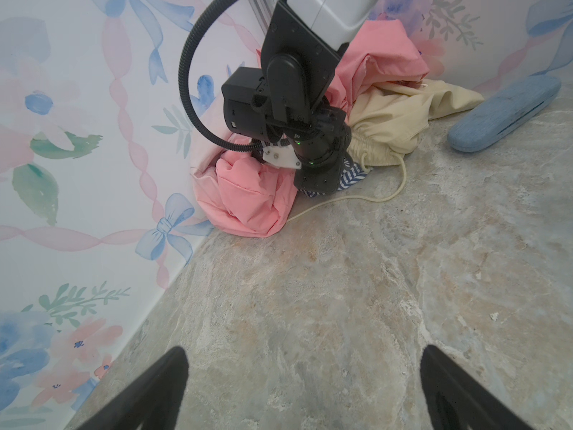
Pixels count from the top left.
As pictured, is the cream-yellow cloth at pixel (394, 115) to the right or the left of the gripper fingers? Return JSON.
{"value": "right"}
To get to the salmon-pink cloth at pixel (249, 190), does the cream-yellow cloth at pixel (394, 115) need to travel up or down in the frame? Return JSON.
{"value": "down"}
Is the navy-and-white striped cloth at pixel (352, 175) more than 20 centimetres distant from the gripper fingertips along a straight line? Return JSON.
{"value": true}
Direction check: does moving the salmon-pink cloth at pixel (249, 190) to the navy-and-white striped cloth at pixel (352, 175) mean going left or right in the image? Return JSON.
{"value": "right"}
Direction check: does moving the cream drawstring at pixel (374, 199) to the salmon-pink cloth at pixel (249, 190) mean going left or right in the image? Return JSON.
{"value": "left"}
